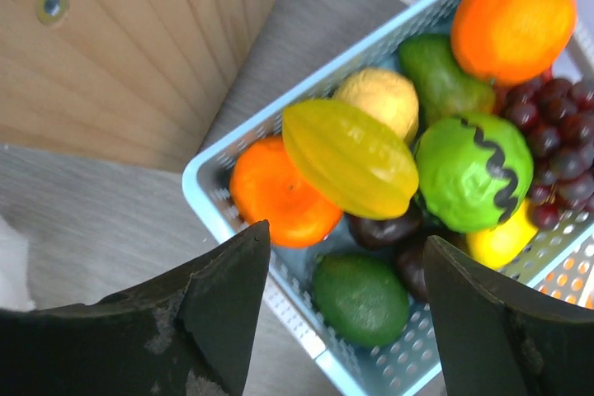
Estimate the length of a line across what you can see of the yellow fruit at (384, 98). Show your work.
Actual size ≈ 5.7 cm
Edge pixels: (349, 76), (417, 118)
Size in the image = √((417 − 349)² + (118 − 76)²) = 80 px
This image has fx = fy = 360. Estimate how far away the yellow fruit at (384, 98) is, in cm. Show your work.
Depth = focal length × actual size ÷ size in the image = 360 × 5.7 ÷ 80 = 25.6 cm
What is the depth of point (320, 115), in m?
0.214
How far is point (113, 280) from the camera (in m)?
0.277
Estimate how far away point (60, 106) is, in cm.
10.5
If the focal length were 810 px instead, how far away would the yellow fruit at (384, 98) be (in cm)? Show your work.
Depth = focal length × actual size ÷ size in the image = 810 × 5.7 ÷ 80 = 57.7 cm
